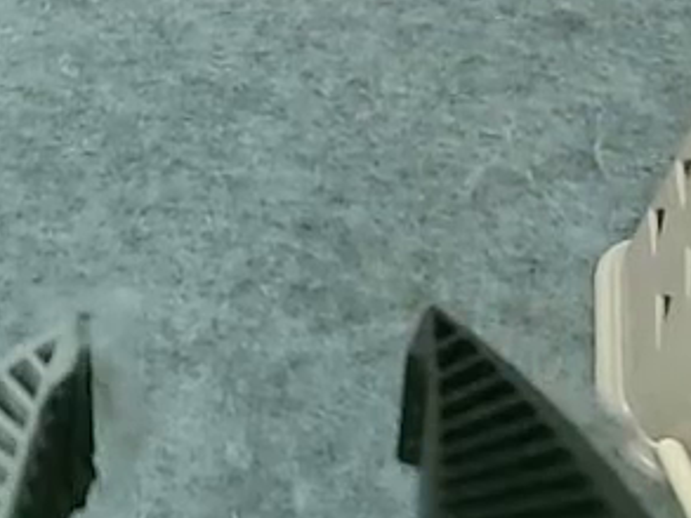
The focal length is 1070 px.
**Tell me how far it is between the point at [380, 184] and the point at [576, 384]. Use centimetres.**
Just about 6.8 cm.

**please estimate depth for the point at [576, 384]
Use centimetres.**
About 26.5 cm.

**Can you tell me which is farther away, the point at [326, 71] or the point at [142, 434]?**
Looks like the point at [326, 71].

**How far off is the point at [380, 184] from whoever took this picture? Use centimetres.**
Roughly 28.4 cm.

**Next, the distance between the point at [395, 198] and the point at [142, 434]. Use centimetres.**
Somewhere around 9.4 cm.

**distance camera the point at [272, 88]
Use centimetres.**
The point at [272, 88] sits about 29.5 cm away.

